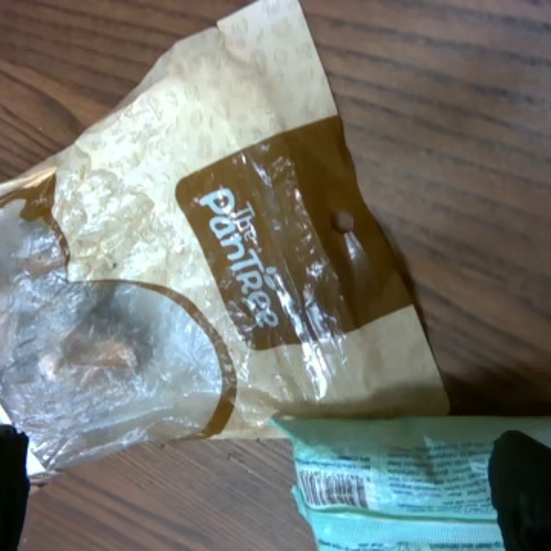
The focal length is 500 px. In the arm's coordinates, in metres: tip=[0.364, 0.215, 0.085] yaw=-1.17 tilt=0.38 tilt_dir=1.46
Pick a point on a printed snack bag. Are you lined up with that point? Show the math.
Printed snack bag: pixel (150, 296)
Where the gripper would land: (349, 321)
Gap right in the image ~ -0.075 m
Gap up in the image ~ 0.003 m
Image right, in the arm's axes = (cos(yaw), sin(yaw)) = (cos(-1.17), sin(-1.17)) = (0.390, -0.921)
Image up, in the arm's axes = (-sin(yaw), cos(yaw)) = (0.921, 0.390)
Move = gap right * image right + gap up * image up = -0.075 * (0.390, -0.921) + 0.003 * (0.921, 0.390) = (-0.026, 0.070) m
New position = tip + move = (0.364, 0.215) + (-0.026, 0.070) = (0.338, 0.285) m
Distance to move = sqrt((-0.026)**2 + 0.070**2) = 0.075 m
Lined up (within 0.02 m)? 0.075 >= 0.02, so no
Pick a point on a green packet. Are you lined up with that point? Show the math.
Green packet: pixel (392, 487)
Where the gripper would land: (349, 321)
Gap right in the image ~ 0.020 m
Gap up in the image ~ -0.049 m
Image right, in the arm's axes = (cos(yaw), sin(yaw)) = (cos(-1.17), sin(-1.17)) = (0.390, -0.921)
Image up, in the arm's axes = (-sin(yaw), cos(yaw)) = (0.921, 0.390)
Move = gap right * image right + gap up * image up = 0.020 * (0.390, -0.921) + (-0.049) * (0.921, 0.390) = (-0.037, -0.038) m
New position = tip + move = (0.364, 0.215) + (-0.037, -0.038) = (0.327, 0.177) m
Distance to move = sqrt((-0.037)**2 + (-0.038)**2) = 0.053 m
Lined up (within 0.02 m)? 0.053 >= 0.02, so no
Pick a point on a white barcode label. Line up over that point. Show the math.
White barcode label: pixel (331, 489)
Where the gripper would land: (349, 321)
Gap right in the image ~ -0.001 m
Gap up in the image ~ -0.056 m
Image right, in the arm's axes = (cos(yaw), sin(yaw)) = (cos(-1.17), sin(-1.17)) = (0.390, -0.921)
Image up, in the arm's axes = (-sin(yaw), cos(yaw)) = (0.921, 0.390)
Move = gap right * image right + gap up * image up = -0.001 * (0.390, -0.921) + (-0.056) * (0.921, 0.390) = (-0.052, -0.021) m
New position = tip + move = (0.364, 0.215) + (-0.052, -0.021) = (0.312, 0.194) m
Distance to move = sqrt((-0.052)**2 + (-0.021)**2) = 0.056 m
Lined up before moving (within 0.02 m)? 0.056 >= 0.02, so no
